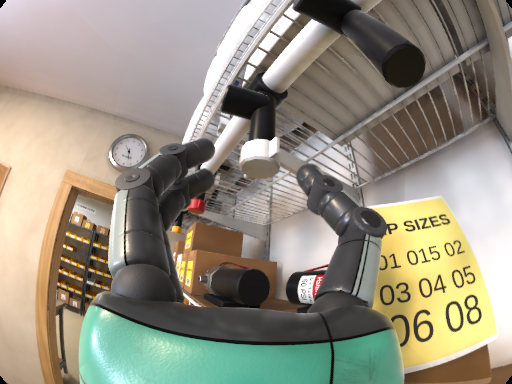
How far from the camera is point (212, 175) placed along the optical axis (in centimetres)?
12.8

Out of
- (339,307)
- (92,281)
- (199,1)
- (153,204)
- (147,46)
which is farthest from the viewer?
(92,281)

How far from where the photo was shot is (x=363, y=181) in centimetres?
44.6

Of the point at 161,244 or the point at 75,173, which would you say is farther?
the point at 75,173

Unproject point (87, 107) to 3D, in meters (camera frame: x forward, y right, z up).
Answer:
(1.051, -1.443, 0.724)

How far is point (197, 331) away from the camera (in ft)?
0.086

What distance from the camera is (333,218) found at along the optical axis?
9.1cm

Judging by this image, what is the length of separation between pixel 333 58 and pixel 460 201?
0.347 metres

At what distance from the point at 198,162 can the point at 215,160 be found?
0.583 feet

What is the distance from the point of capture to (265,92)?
162 millimetres

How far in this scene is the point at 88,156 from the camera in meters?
0.990

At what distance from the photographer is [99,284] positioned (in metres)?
2.773

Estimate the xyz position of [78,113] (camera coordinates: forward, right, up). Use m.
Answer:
(0.993, -1.488, 0.658)

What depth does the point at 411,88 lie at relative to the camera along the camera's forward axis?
0.178m

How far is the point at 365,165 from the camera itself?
0.451m

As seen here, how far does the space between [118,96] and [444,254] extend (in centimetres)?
168.4

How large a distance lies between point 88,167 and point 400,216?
1582 mm

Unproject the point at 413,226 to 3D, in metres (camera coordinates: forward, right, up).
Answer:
(0.129, 0.144, -0.032)

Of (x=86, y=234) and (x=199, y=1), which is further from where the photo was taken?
(x=86, y=234)

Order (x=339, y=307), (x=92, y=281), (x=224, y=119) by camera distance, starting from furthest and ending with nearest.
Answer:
(x=92, y=281) → (x=224, y=119) → (x=339, y=307)

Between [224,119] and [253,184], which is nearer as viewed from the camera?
[224,119]

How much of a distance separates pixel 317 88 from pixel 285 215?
0.541 m

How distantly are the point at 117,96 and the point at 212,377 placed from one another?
63.69 inches
